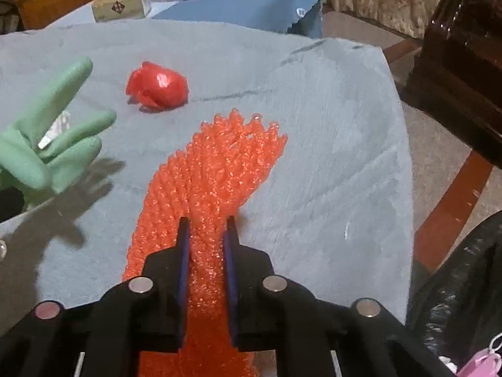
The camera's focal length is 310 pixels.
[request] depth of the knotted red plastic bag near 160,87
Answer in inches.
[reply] Approximately 12.2 in
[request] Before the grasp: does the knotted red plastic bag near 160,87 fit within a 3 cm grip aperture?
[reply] No
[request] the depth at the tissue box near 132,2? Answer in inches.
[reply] Approximately 23.0 in
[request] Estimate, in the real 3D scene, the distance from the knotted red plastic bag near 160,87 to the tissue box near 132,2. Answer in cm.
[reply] Approximately 38.4 cm
